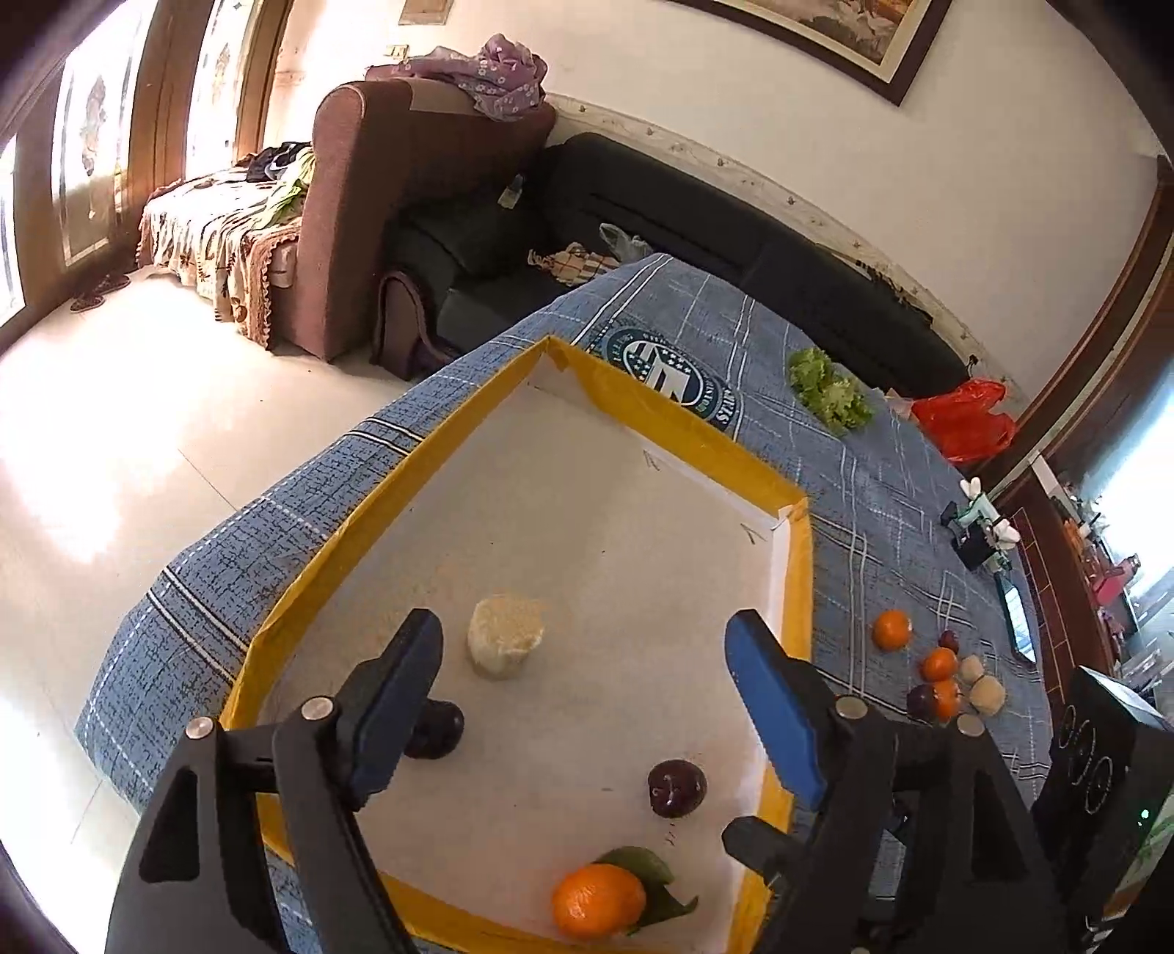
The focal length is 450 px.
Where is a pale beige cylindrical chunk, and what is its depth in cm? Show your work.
Location: (505, 635)
Opposite edges: (469, 624), (536, 647)
Apparent size = √((536 − 469)² + (647 − 624)²) = 71 px
Real size ≈ 2.9 cm
Depth = focal length × real size ÷ apparent size = 450 × 2.9 ÷ 71 = 18.4 cm
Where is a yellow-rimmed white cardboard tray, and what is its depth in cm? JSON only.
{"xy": [660, 422], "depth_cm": 31.7}
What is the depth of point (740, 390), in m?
0.469
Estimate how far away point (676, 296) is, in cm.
54.8
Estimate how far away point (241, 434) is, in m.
1.013
